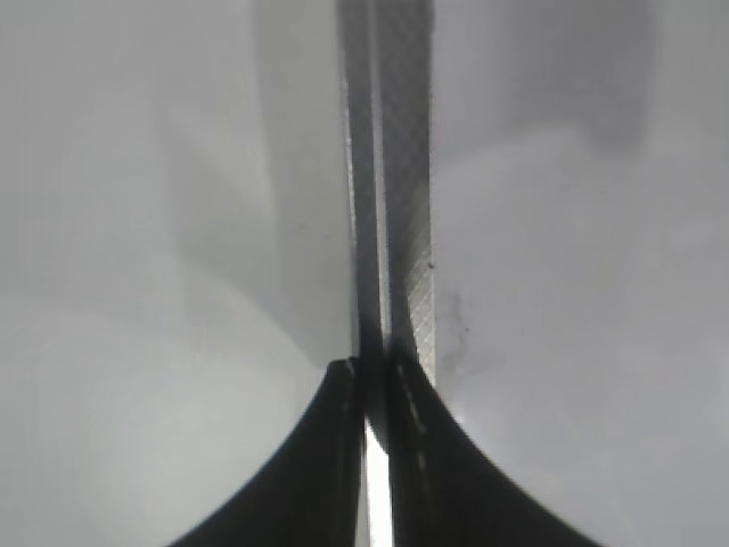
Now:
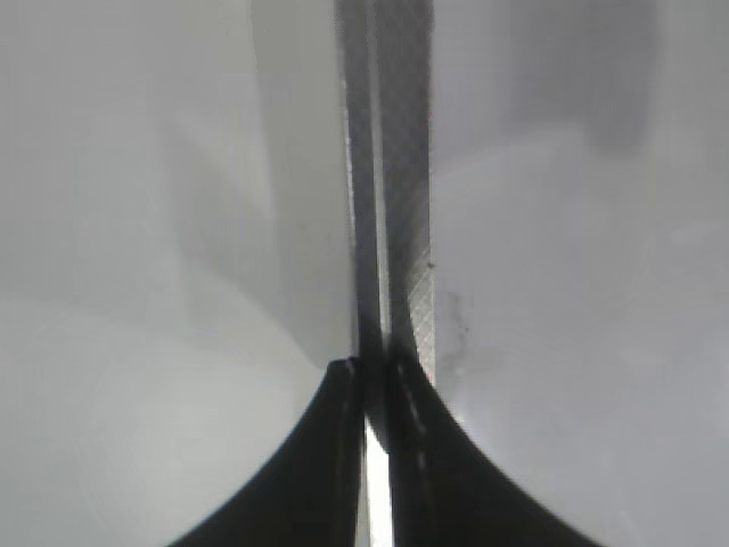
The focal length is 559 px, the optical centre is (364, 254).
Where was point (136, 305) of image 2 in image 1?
[136, 313]
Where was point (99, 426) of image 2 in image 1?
[99, 434]
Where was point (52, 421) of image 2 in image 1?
[53, 428]
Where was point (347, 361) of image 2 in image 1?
on the gripper
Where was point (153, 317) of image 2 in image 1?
[153, 325]
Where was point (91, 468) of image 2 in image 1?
[91, 476]
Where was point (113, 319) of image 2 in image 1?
[114, 327]
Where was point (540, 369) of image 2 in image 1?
[539, 377]
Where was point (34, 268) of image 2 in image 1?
[36, 276]
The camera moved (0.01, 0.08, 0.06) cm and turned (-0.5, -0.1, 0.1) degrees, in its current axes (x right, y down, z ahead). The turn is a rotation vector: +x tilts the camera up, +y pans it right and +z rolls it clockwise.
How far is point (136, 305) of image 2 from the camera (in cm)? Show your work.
Match in image 1: (136, 313)
Lens distortion: small
Without the rotation = (136, 313) rotated by (0.5, 0.1, -0.1) degrees = (137, 308)
Parallax in y = 308 - 305 = 3 px, too small to triangulate
Estimated depth ~ 13.0 cm
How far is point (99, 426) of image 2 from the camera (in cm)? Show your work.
Match in image 1: (99, 434)
Lens distortion: small
Without the rotation = (99, 434) rotated by (0.5, 0.1, -0.1) degrees = (101, 429)
Parallax in y = 429 - 426 = 3 px, too small to triangulate
Estimated depth ~ 13.9 cm
